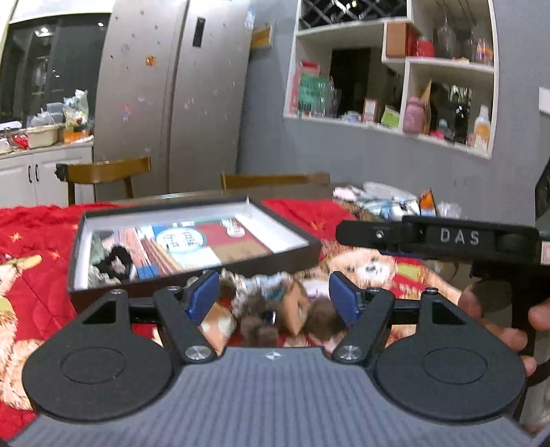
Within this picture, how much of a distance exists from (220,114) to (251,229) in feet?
4.207

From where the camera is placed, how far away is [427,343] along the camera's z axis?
0.057 metres

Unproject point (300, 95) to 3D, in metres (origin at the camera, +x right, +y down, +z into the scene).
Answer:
(0.134, -0.654, 1.277)

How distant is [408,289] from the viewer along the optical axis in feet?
1.076

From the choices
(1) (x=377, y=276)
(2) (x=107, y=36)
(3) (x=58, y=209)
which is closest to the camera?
(1) (x=377, y=276)

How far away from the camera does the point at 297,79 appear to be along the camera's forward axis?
131.3cm

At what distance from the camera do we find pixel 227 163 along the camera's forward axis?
5.437 ft

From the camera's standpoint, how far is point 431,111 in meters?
0.877

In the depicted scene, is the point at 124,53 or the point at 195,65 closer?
the point at 124,53

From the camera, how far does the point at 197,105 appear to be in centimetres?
138.8

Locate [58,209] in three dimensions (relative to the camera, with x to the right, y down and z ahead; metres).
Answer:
(-0.448, -0.014, 0.391)

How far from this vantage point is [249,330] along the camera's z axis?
19.9cm

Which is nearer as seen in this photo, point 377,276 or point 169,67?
point 377,276

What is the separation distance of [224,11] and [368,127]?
118.0cm

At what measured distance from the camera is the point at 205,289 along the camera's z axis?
0.373 feet

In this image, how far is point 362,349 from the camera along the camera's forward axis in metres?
0.060

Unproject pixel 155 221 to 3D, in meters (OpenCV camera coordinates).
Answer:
(-0.208, 0.009, 0.414)

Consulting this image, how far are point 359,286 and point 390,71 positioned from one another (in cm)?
118.1

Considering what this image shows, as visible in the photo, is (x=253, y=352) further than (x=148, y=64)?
No

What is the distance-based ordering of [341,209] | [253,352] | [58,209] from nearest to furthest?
[253,352]
[58,209]
[341,209]

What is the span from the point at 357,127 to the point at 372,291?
110.5cm

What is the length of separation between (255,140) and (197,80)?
0.545 metres

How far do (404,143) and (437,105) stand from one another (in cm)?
26.4
